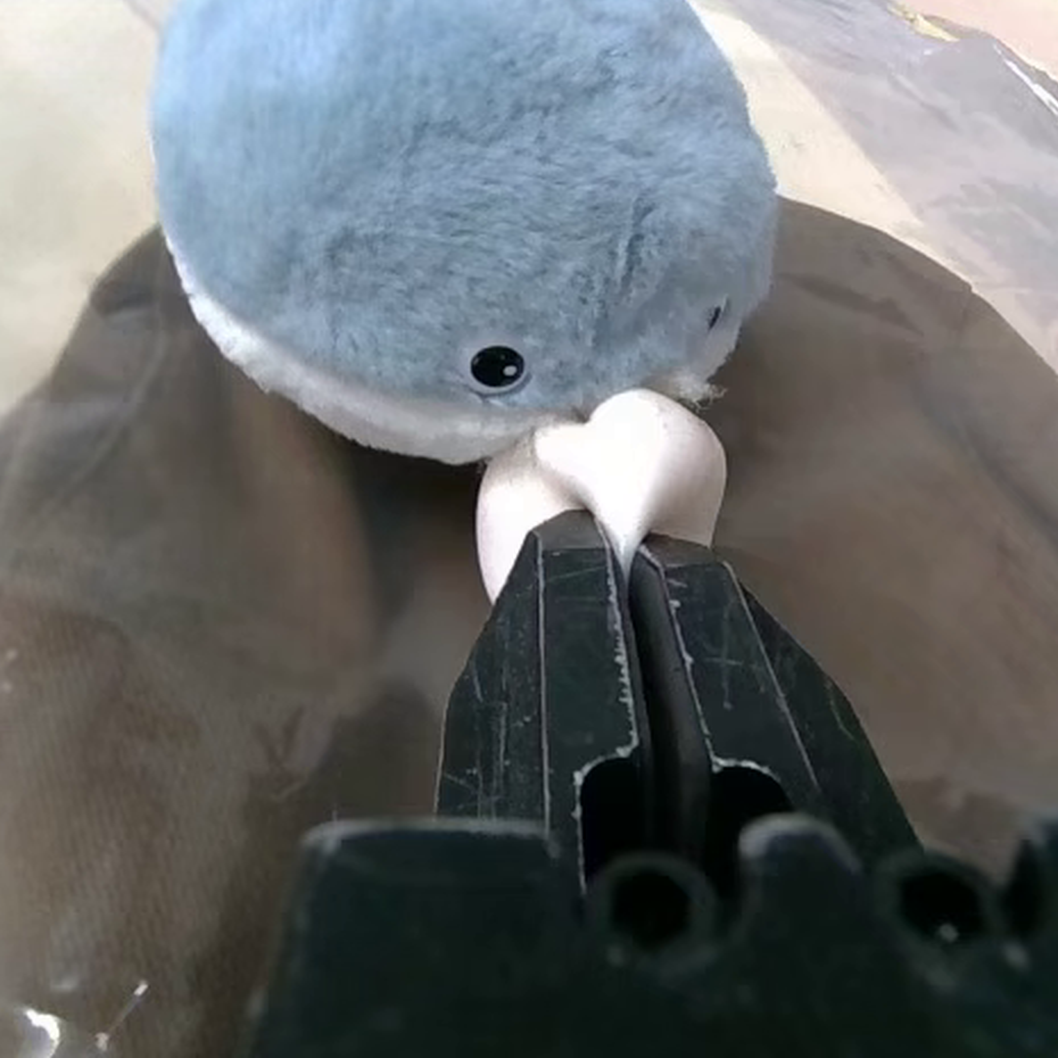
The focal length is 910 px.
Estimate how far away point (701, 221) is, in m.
0.101
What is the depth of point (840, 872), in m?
0.055
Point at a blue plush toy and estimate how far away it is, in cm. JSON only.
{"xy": [451, 196], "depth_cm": 9.4}
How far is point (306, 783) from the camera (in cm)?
10.6
